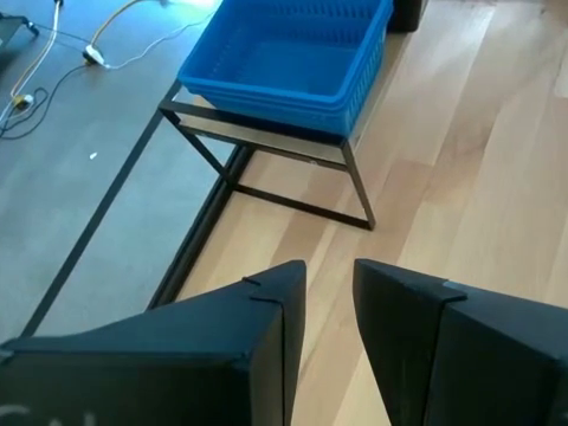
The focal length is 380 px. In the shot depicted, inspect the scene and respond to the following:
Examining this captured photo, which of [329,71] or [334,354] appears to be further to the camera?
[334,354]

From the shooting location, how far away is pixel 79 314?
4.936 feet

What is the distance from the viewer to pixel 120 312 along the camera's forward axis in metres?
1.45

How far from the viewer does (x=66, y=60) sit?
95.42 inches

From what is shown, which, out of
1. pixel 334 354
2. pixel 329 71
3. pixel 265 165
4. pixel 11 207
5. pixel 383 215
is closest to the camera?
pixel 329 71

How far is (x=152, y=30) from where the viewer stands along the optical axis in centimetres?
227.3

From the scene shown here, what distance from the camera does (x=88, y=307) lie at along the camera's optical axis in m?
1.51

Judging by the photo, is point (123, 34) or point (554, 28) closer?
point (554, 28)

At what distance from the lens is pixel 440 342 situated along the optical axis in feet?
0.20

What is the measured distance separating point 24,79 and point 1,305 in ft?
5.15

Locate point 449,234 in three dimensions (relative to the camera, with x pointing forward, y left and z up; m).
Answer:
(0.419, -0.183, -0.024)

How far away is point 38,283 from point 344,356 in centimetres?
167.4

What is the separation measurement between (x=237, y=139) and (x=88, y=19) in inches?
110.37

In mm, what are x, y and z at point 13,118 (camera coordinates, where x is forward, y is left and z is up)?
(2321, 1625, 565)

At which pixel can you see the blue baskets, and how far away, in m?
(289, 59), 0.376 m

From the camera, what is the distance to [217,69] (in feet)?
1.18

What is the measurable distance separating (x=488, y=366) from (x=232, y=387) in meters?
0.04

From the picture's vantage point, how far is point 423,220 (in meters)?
0.44
